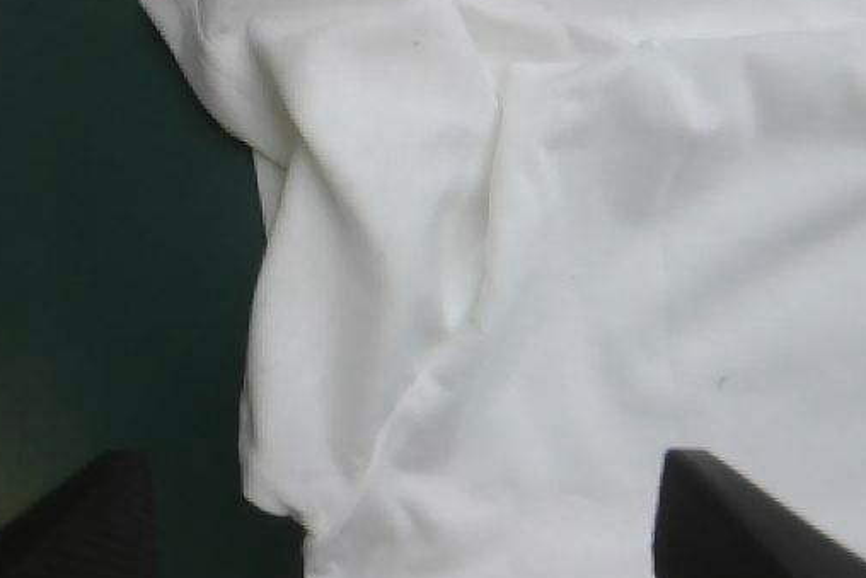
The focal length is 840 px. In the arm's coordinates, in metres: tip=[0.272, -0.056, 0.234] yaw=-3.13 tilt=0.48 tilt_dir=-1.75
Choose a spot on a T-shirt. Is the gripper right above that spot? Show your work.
T-shirt: at (609, 179)
Where the gripper would land: (368, 440)
Gap right in the image ≈ 0.086 m
Gap up in the image ≈ 0.084 m
Image right, in the arm's axes = (cos(yaw), sin(yaw)) = (cos(-3.13), sin(-3.13)) = (-1.000, -0.012)
Image up, in the arm's axes = (-sin(yaw), cos(yaw)) = (0.012, -1.000)
Move = gap right · image right + gap up · image up = 0.086 · (-1.000, -0.012) + 0.084 · (0.012, -1.000) = (-0.085, -0.085) m
New position = tip + move = (0.272, -0.056) + (-0.085, -0.085) = (0.187, -0.141) m
Distance to move = √((-0.085)² + (-0.085)²) = 0.120 m
Lined up (within 0.02 m)? 0.120 ≥ 0.02, so no
